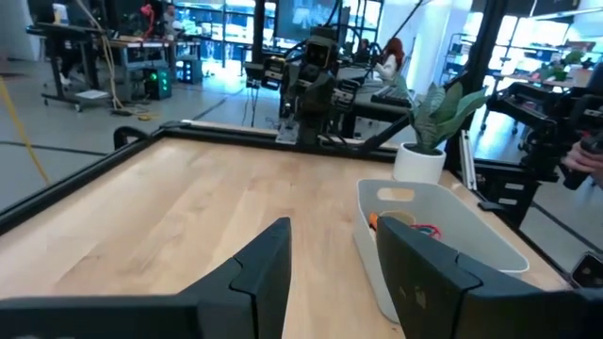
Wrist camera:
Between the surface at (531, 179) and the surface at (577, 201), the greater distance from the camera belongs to the surface at (577, 201).
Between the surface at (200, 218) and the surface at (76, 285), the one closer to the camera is the surface at (76, 285).
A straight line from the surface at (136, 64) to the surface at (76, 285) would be 468.9 cm long.
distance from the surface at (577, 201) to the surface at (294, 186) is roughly 332.3 cm
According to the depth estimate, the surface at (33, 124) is 303.3 cm from the camera.
